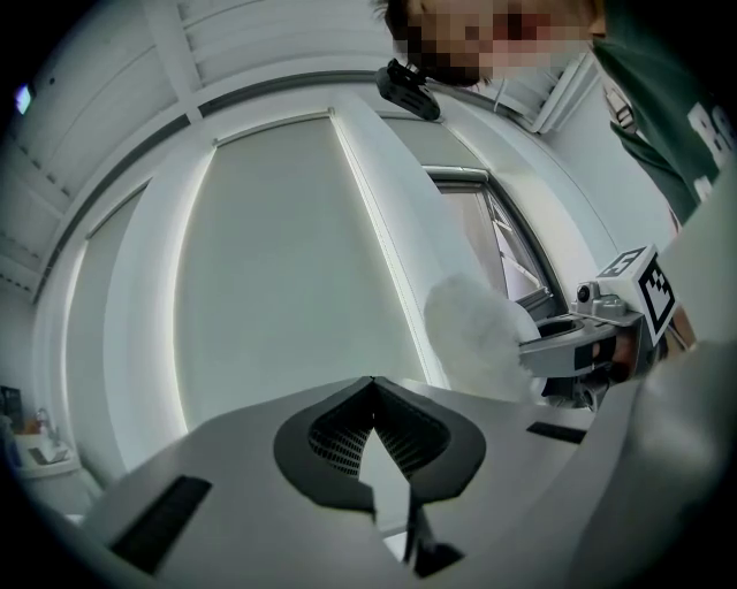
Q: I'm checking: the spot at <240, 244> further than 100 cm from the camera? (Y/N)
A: N
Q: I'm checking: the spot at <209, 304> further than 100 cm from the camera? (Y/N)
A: N
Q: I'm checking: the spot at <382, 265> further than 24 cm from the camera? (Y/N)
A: Y
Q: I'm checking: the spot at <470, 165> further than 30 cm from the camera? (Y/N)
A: Y
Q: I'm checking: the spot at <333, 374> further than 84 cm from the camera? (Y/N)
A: N
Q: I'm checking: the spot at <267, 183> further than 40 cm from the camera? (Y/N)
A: Y
